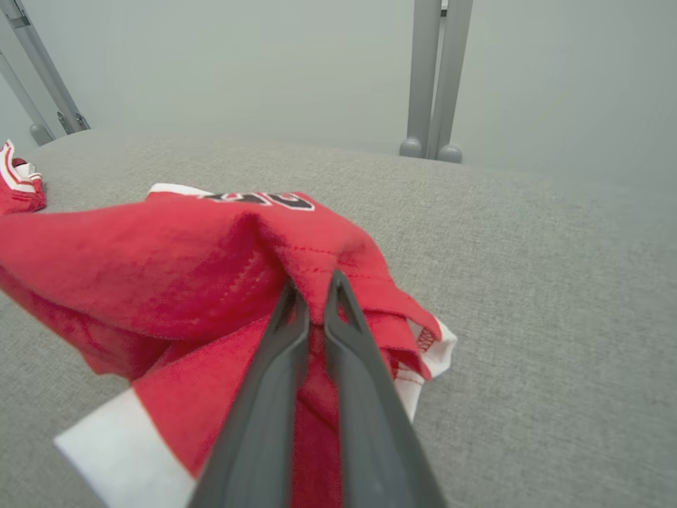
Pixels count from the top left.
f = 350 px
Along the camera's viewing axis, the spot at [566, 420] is 159 millimetres out.
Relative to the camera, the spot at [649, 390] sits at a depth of 167 millimetres.
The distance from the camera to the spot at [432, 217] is 267 millimetres.
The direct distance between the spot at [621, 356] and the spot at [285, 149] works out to 322 millimetres.
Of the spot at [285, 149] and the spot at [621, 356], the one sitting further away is the spot at [285, 149].
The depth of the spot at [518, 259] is 231 millimetres.
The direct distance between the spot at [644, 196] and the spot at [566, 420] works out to 220 millimetres.
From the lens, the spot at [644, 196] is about 285 millimetres away.
